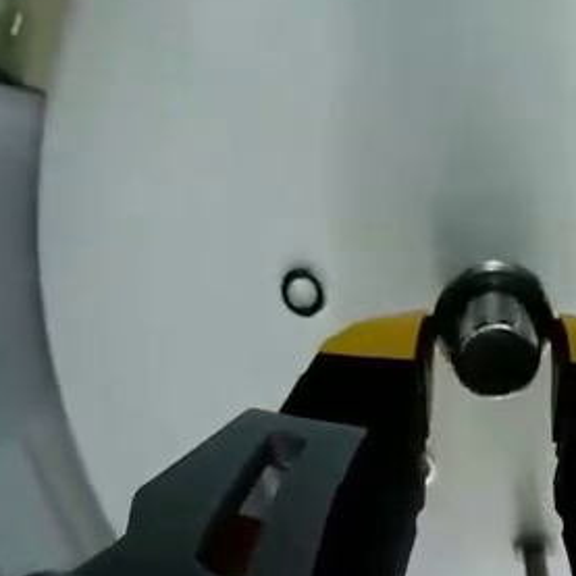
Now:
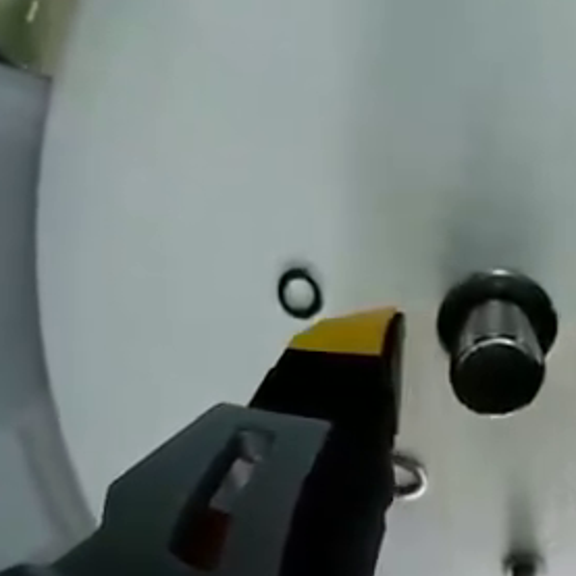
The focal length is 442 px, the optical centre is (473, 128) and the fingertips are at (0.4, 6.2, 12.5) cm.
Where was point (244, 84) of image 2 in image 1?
[239, 90]
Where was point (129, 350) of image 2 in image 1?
[137, 359]
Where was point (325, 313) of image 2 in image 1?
[336, 313]
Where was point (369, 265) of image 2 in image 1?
[368, 263]
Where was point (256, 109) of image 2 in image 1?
[252, 114]
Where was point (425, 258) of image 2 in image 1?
[421, 255]
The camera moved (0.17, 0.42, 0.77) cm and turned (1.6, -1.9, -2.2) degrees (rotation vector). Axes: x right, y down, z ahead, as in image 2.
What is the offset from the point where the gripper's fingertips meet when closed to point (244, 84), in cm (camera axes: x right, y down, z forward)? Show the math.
Same point in image 1: (239, 90)
Lens distortion: large, but it has little effect on this depth
Corrected for the turn = (239, 90) rotated by (-1.6, 1.9, 2.2) degrees = (259, 94)
Parallax in x = 259 - 244 = 15 px
Pixels from centre = 259 - 473 = -214 px
Depth = (focal length · move right - pixels from centre · move ahead) / parallax = (442 · 0.17 - (-214) · 0.77) / 15 = (75.14 - (-164.78)) / 15 = 239.92 / 15 = 16.0 cm
Right of the camera ≈ -9.2 cm
Down from the camera ≈ -1.8 cm
Offset = (right, down, depth) - fingertips = (-9.2, -1.8, 16.0) - (0.4, 6.2, 12.5) = (-9.6, -8.0, 3.5) cm
Between the fingers? no
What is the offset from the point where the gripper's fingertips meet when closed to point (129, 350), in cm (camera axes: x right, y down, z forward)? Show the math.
Same point in image 1: (137, 359)
Lens distortion: too large to triangulate
Estimated depth ≈ 13.7 cm
Right of the camera ≈ -15.8 cm
Down from the camera ≈ 10.2 cm
Offset = (right, down, depth) - fingertips = (-15.8, 10.2, 13.7) - (0.4, 6.2, 12.5) = (-16.2, 4.0, 1.2) cm
Between the fingers? no
